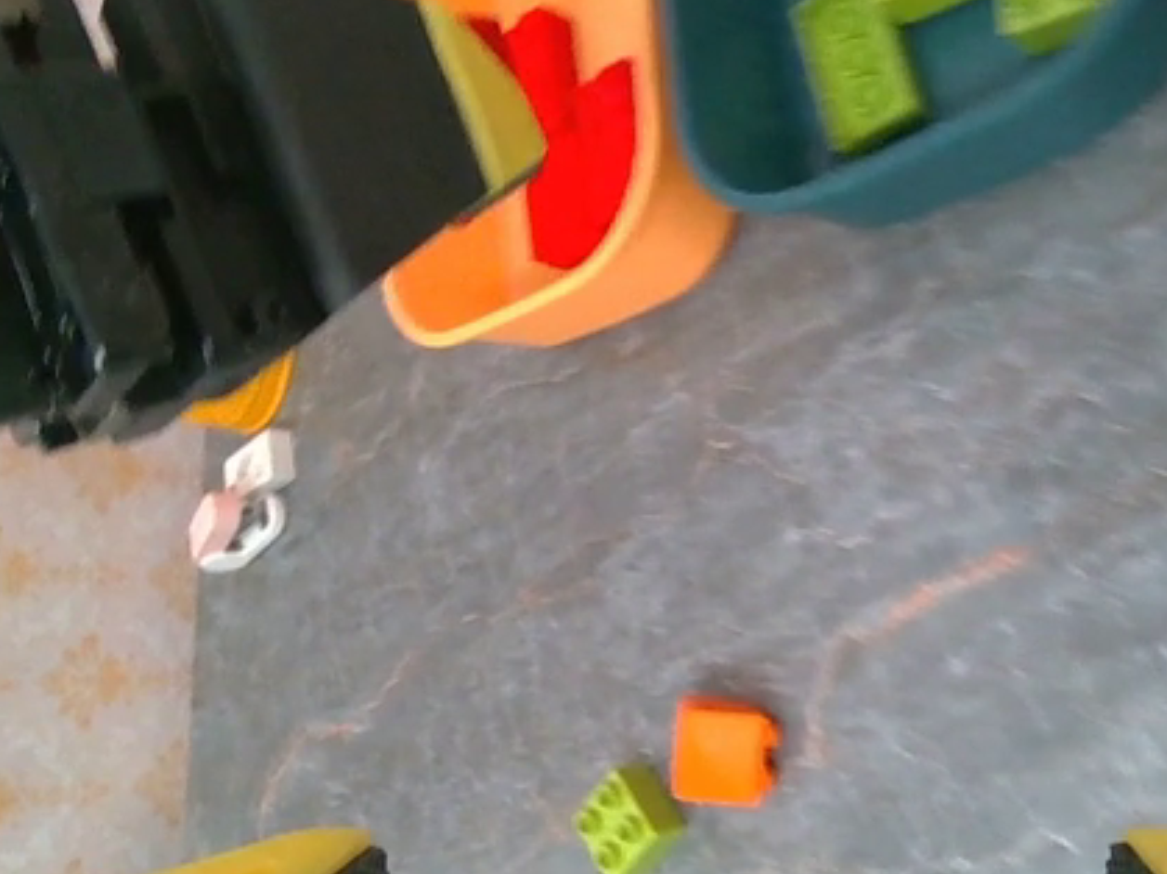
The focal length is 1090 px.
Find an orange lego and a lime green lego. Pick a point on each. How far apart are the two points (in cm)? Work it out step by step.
Orange lego: at (722, 744), depth ≈ 38.2 cm
Lime green lego: at (630, 825), depth ≈ 40.5 cm
Difference across the image ≈ 5.0 cm
Depth difference = 40.5 − 38.2 = 2.3 cm
Straight-line distance = √(difference across the image² + depth difference²) = √(5.0² + 2.3²) = 5.5 cm
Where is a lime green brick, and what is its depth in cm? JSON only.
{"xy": [859, 73], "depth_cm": 38.0}
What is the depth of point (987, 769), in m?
0.339
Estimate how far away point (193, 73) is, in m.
0.168
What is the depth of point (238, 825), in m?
0.634
